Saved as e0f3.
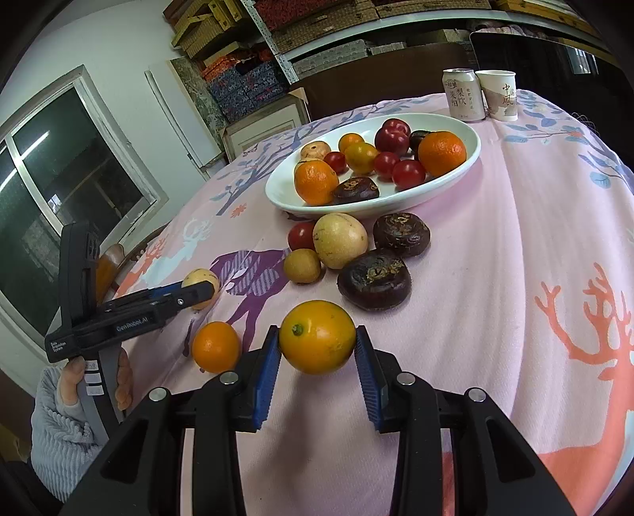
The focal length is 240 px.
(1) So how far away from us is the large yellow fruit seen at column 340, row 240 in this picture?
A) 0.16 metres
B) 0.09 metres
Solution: A
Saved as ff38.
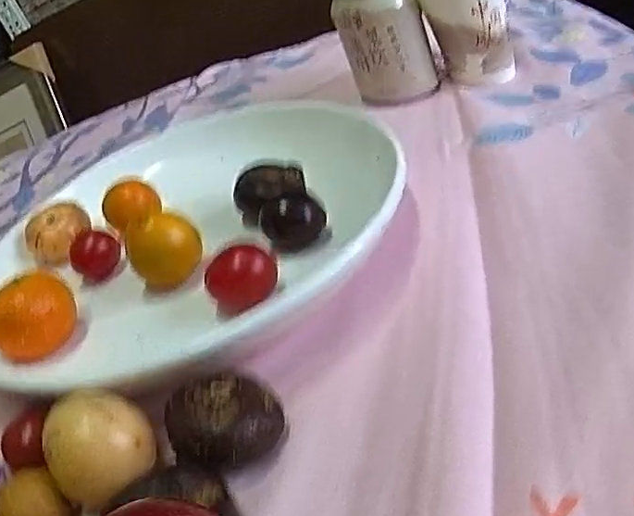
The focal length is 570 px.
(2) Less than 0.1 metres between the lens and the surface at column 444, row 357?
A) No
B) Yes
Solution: A
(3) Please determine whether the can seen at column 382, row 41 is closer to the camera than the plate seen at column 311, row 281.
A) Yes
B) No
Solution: B
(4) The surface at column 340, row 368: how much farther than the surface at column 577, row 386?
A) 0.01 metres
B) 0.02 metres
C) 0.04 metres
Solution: C
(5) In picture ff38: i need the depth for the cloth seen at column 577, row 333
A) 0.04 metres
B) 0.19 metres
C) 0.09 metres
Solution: B
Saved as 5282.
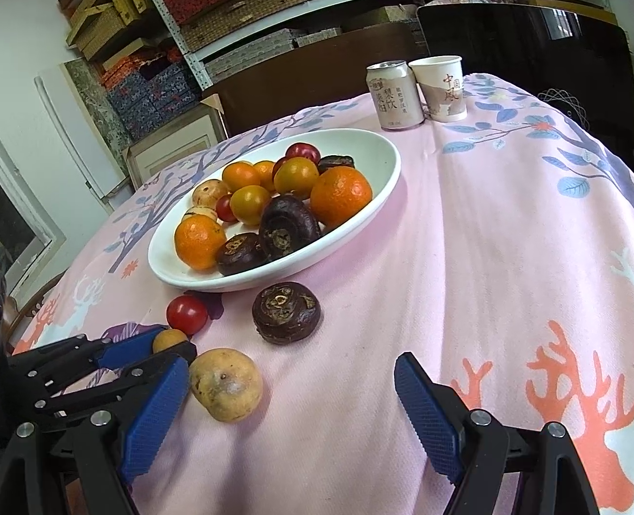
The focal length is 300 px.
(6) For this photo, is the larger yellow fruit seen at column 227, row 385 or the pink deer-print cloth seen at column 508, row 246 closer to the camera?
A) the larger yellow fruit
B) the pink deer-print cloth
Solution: A
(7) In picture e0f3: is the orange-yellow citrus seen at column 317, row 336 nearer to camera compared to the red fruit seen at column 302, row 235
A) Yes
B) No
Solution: A
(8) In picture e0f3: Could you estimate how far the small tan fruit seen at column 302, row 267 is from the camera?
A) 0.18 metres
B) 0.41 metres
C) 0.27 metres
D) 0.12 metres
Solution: A
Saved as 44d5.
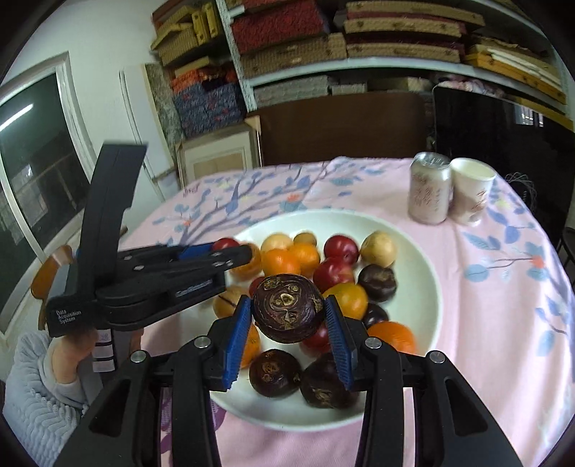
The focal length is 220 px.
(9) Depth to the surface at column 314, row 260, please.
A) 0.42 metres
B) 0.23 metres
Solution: B
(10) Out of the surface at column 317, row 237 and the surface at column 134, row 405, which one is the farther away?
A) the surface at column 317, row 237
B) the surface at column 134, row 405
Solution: A
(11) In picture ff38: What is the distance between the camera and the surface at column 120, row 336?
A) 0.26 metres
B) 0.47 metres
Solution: A
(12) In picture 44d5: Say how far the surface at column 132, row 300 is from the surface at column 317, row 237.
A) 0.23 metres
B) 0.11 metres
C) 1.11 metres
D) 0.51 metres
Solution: A
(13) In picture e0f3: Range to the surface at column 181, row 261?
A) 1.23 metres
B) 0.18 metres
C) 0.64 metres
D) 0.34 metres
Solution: D
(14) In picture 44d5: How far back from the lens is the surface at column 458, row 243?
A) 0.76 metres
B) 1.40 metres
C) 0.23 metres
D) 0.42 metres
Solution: C
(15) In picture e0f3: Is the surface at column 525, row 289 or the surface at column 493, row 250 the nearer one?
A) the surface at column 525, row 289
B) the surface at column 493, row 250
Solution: A
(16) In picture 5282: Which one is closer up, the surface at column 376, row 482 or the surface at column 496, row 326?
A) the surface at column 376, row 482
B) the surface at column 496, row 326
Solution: A
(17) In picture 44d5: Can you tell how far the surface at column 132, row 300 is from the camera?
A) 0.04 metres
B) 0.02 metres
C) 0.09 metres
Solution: C
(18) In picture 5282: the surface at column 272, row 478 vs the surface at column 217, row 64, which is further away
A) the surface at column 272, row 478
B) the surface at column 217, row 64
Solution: B
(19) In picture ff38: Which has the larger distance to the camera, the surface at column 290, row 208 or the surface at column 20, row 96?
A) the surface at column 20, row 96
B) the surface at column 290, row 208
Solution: A
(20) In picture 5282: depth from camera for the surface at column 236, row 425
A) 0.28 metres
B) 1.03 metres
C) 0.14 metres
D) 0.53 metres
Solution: C
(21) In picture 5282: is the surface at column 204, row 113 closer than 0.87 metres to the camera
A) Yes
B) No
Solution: B
